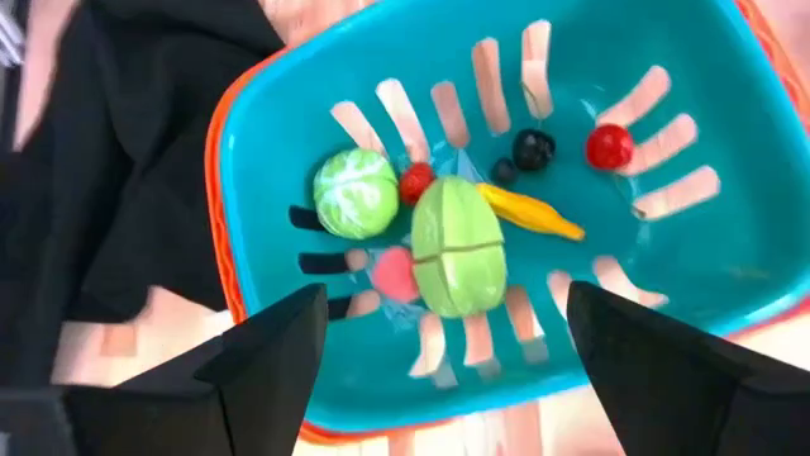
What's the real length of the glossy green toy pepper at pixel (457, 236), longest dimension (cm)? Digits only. 7.5
